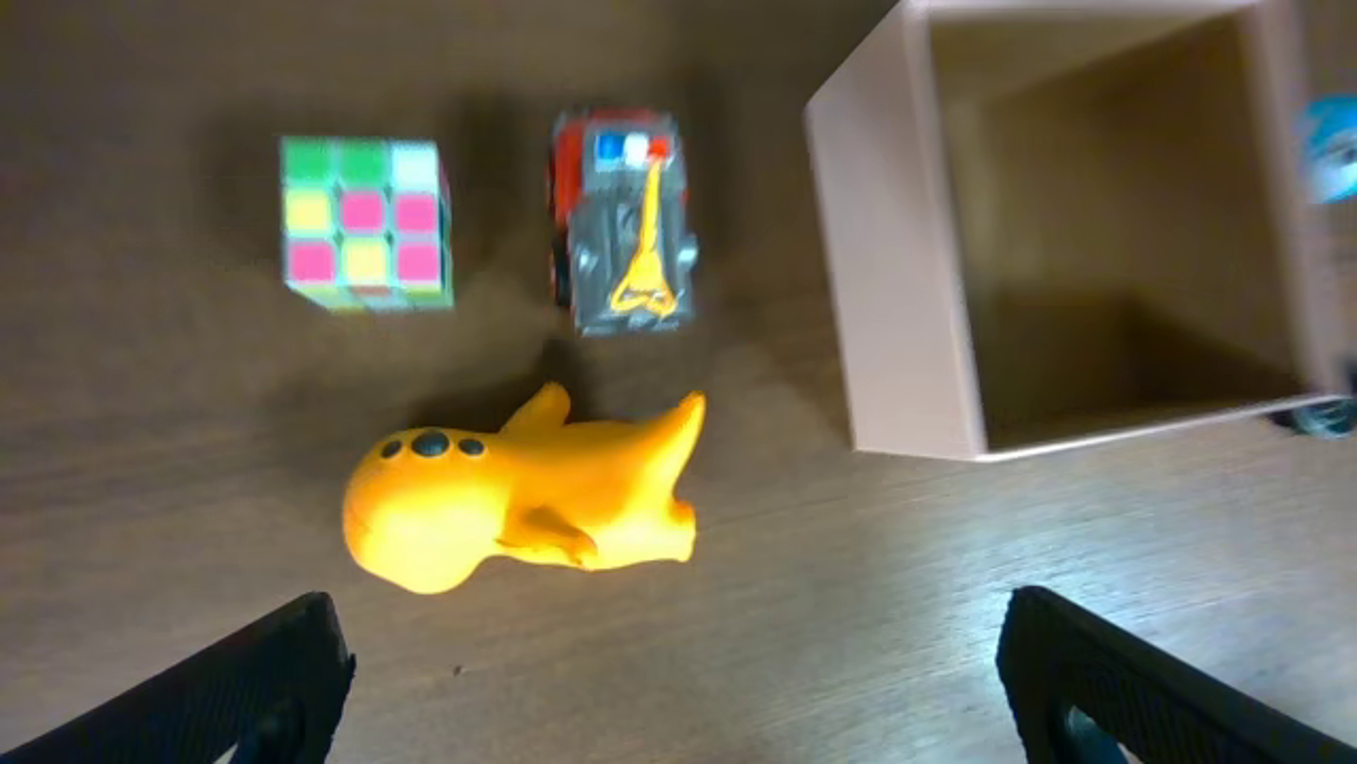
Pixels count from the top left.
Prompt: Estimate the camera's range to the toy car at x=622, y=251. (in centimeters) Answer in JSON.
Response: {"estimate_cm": 26.7}

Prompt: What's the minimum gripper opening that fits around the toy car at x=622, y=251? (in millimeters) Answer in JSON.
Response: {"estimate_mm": 56}

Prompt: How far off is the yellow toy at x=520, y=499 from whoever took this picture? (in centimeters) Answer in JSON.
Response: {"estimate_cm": 26.2}

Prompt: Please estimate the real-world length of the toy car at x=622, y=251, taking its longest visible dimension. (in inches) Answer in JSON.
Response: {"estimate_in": 3.5}

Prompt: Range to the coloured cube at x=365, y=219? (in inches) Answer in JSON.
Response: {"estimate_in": 10.4}

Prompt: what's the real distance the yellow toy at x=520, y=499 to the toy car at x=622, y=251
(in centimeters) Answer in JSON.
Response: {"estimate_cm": 10.3}

